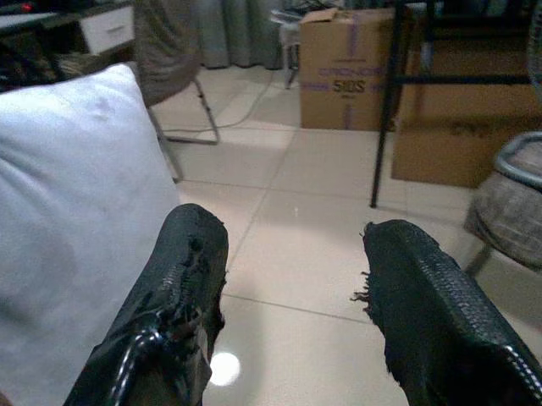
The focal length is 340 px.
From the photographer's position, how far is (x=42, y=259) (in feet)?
1.00

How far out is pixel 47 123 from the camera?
32.0 centimetres

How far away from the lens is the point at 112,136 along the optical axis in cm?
37.5

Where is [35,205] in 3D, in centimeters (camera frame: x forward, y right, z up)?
(30.0, -20.5, -0.5)

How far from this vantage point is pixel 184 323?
0.06m

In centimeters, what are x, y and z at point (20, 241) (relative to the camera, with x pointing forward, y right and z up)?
(29.0, -21.0, -3.5)

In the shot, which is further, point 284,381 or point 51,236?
point 284,381

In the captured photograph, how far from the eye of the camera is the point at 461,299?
0.06 m

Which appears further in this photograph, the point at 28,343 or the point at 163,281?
the point at 28,343

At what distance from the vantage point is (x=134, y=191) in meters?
0.40

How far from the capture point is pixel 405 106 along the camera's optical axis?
1209 millimetres

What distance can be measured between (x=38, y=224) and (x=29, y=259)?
30mm

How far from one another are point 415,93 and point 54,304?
118.6 cm

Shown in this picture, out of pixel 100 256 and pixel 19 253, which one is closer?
pixel 19 253

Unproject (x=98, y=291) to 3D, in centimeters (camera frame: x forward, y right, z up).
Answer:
(35.3, -17.6, -9.4)

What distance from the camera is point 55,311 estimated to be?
1.049 ft

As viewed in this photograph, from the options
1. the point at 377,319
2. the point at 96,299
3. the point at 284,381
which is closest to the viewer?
the point at 377,319

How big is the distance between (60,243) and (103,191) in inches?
2.63

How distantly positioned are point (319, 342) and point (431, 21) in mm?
915

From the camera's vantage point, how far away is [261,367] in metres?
0.85

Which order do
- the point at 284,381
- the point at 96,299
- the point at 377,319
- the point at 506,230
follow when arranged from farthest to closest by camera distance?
the point at 284,381 → the point at 506,230 → the point at 96,299 → the point at 377,319

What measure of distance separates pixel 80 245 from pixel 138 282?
31.3 cm

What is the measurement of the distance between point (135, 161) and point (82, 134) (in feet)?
0.22
